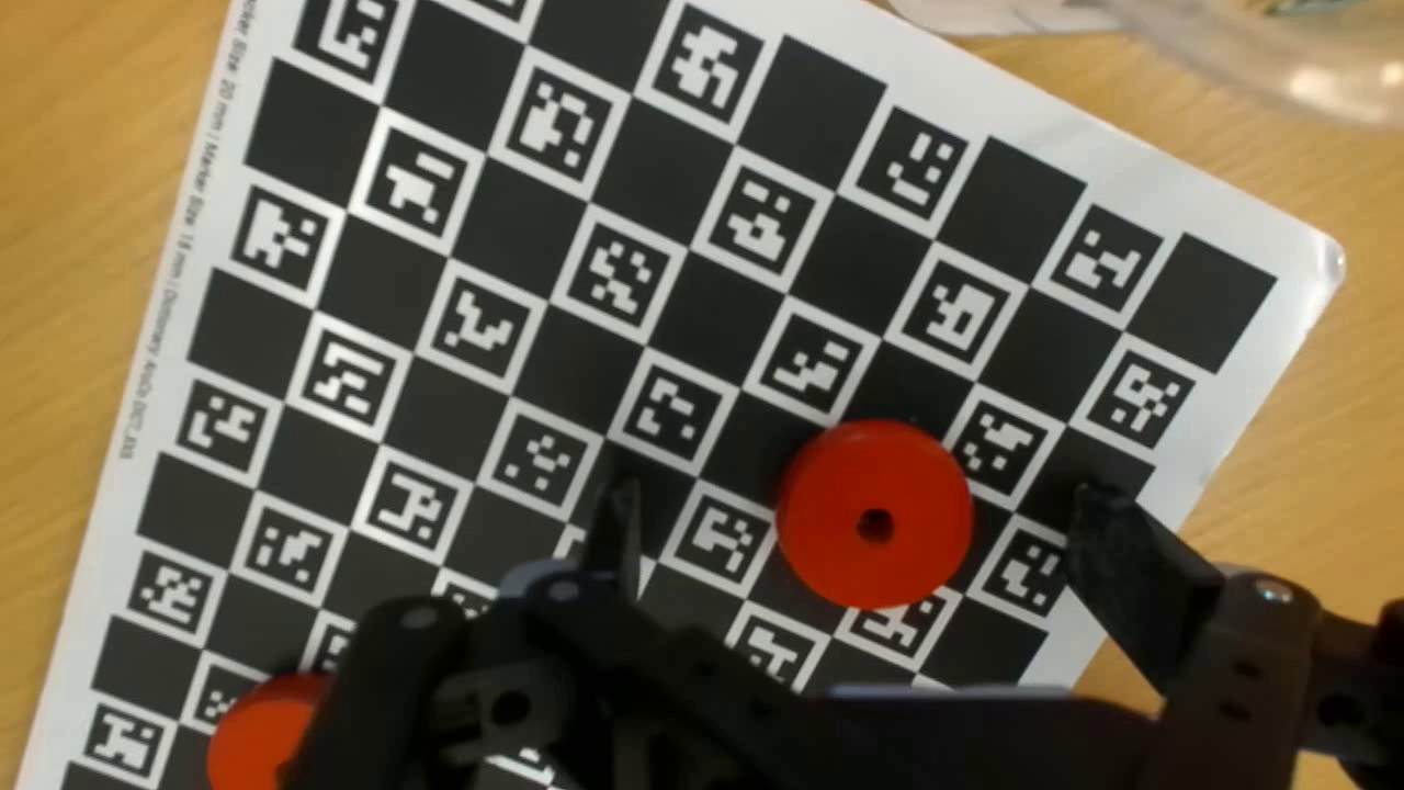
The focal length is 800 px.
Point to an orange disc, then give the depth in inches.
<874, 565>, 6.0 in
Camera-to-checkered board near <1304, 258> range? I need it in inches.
5.7
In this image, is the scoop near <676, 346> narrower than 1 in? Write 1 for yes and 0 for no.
no scoop in this image
